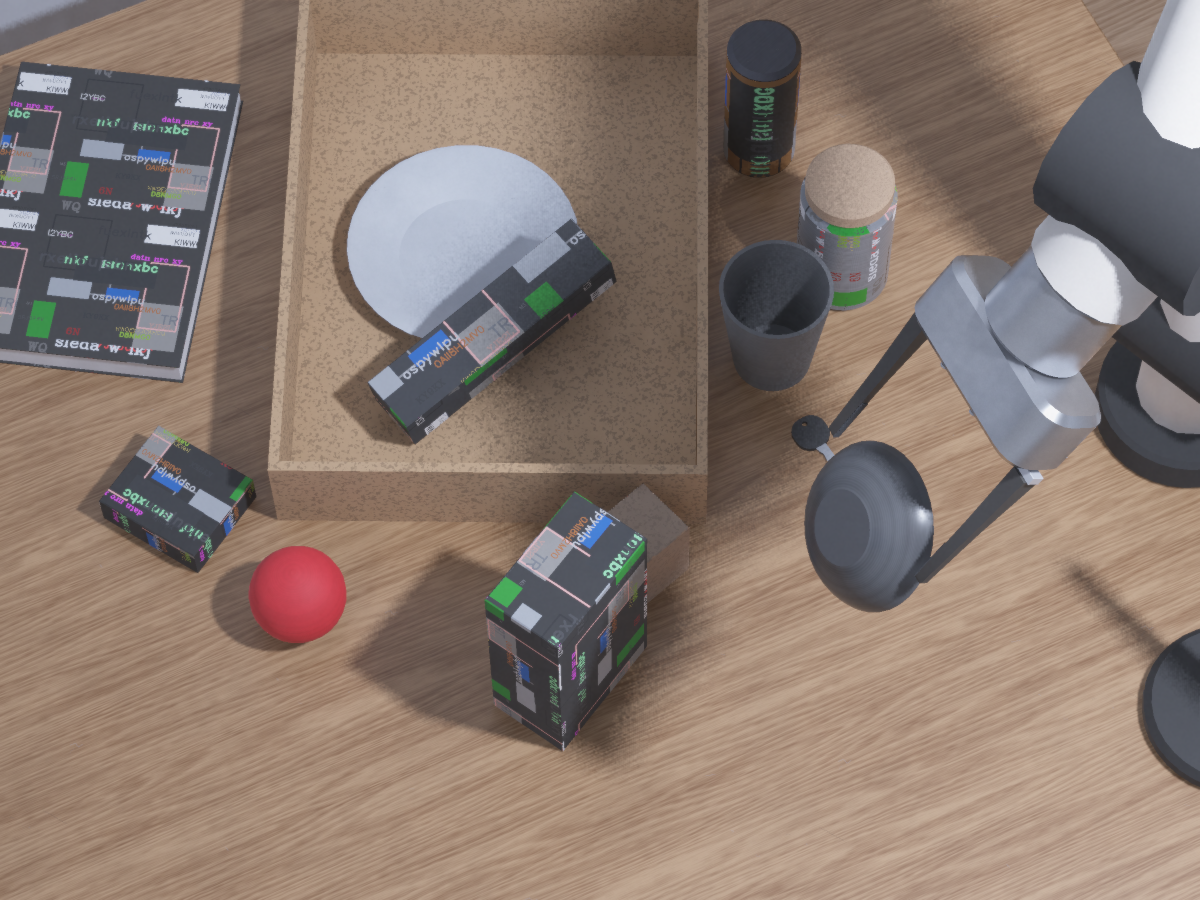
[INFO] width of the can at <761, 98>: 0.05m
[INFO] depth of the bowl at <869, 526>: 2.03m
[INFO] the box at <568, 620> depth from viewpoint: 2.23m
[INFO] the can at <761, 98> depth estimate: 2.49m
